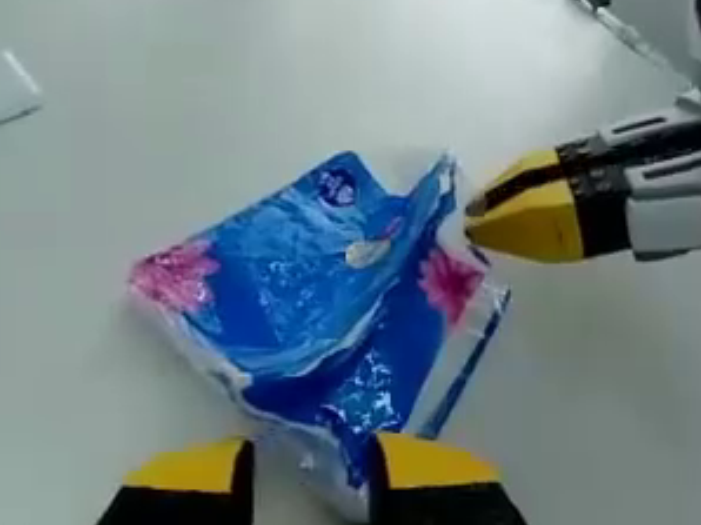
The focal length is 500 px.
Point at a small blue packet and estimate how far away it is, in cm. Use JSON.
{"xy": [339, 307], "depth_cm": 15.6}
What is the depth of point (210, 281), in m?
0.163
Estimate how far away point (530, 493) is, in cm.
15.5
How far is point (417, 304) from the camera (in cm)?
19.2
